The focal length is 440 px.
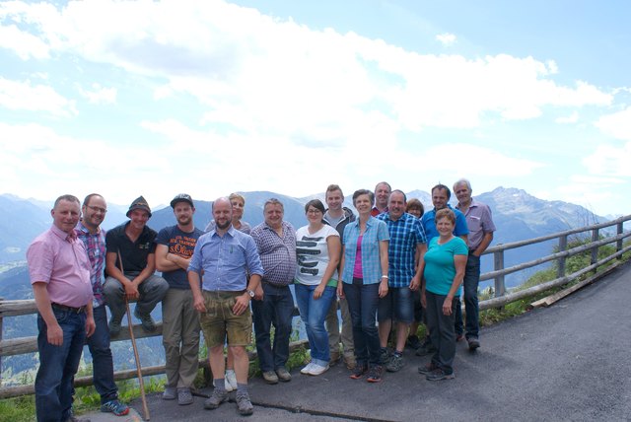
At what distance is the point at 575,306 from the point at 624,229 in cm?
773

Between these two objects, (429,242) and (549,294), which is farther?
(549,294)

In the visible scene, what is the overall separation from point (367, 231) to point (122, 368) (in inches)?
134

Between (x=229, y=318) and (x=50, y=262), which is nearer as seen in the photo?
(x=50, y=262)

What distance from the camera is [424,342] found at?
19.8 ft

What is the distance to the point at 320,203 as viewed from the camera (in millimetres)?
5391

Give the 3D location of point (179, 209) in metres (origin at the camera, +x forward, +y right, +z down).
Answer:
(4.87, -1.49, -0.02)

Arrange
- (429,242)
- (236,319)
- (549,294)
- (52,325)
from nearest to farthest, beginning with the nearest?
(52,325) → (236,319) → (429,242) → (549,294)

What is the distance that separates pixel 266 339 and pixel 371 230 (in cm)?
182

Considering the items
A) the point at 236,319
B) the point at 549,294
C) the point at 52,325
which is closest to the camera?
the point at 52,325

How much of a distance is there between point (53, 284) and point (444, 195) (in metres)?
4.38

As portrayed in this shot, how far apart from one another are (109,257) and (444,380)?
395cm

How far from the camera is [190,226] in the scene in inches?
198

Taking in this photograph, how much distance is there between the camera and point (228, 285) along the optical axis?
4.63 m

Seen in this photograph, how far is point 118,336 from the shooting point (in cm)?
493

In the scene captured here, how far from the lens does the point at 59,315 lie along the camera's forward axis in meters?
3.91

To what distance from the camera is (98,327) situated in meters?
4.50

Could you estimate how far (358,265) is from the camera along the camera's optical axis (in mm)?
5211

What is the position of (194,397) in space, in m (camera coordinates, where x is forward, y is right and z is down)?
(4.94, -1.35, 2.09)

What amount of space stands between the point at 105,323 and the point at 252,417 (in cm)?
181

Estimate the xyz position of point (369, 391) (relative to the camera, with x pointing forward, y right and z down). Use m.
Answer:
(4.83, 0.59, 1.98)

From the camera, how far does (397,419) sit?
4172 mm

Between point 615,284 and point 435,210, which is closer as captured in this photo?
point 435,210
